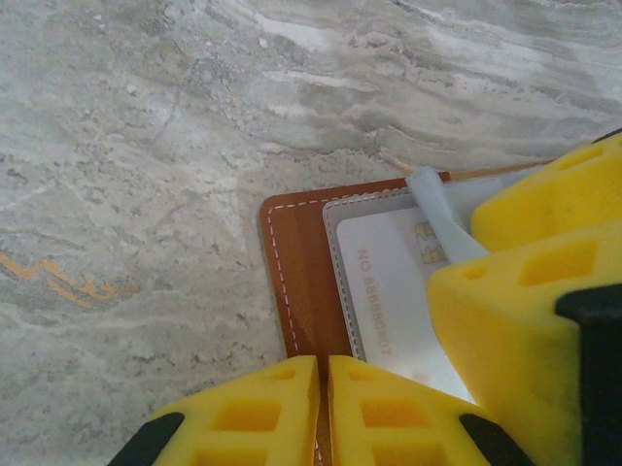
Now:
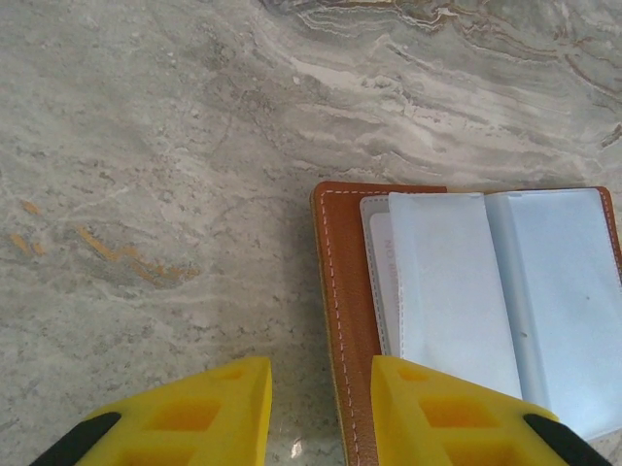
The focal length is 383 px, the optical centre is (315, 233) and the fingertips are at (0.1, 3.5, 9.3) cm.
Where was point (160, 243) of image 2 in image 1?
[88, 254]
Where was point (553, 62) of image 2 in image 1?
[600, 4]
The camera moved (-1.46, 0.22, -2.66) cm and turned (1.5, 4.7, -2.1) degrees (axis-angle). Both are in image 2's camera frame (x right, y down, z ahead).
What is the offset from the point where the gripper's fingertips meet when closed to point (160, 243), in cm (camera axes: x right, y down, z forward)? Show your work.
In image 1: (88, 254)
Lens distortion: small
With the camera's turn undone = (88, 254) rotated by (-1.5, -4.7, 2.1) degrees = (42, 256)
Parallax in x = 42 - 160 = -118 px
Pixels from centre = 42 - 315 = -273 px
Depth = (focal length * move right - pixels from centre * move ahead) / parallax = (383 * (-1.46) - (-273) * (-2.66)) / (-118) = (-559.18 - 726.18) / (-118) = -1285.36 / (-118) = 10.9 cm
Right of the camera = (x - centre x) * depth / focal length = (160 - 315) * 10.9 / 383 = -4.4 cm
Down from the camera = (y - centre y) * depth / focal length = (243 - 233) * 10.9 / 383 = 0.3 cm
Offset = (right, down, depth) - fingertips = (-4.4, 0.3, 10.9) - (0.1, 3.5, 9.3) = (-4.5, -3.2, 1.6) cm
Is that point where the fingertips would close? no
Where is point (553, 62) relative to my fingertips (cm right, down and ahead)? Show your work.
In image 1: (600, 4)
Lens distortion: small
With the camera's turn undone = (600, 4) rotated by (-1.5, -4.7, 2.1) degrees = (558, 39)
Parallax in y = 39 - 62 = -23 px
Pixels from centre = 39 - 233 = -194 px
Depth = (focal length * move down - pixels from centre * move ahead) / parallax = (383 * 0.22 - (-194) * (-2.66)) / (-23) = (84.26 - 516.04) / (-23) = -431.78 / (-23) = 18.8 cm
Right of the camera: about 11.9 cm
Down from the camera: about -8.5 cm
Offset = (right, down, depth) - fingertips = (11.9, -8.5, 18.8) - (0.1, 3.5, 9.3) = (11.8, -12.0, 9.5) cm
Is that point where the fingertips would close? no
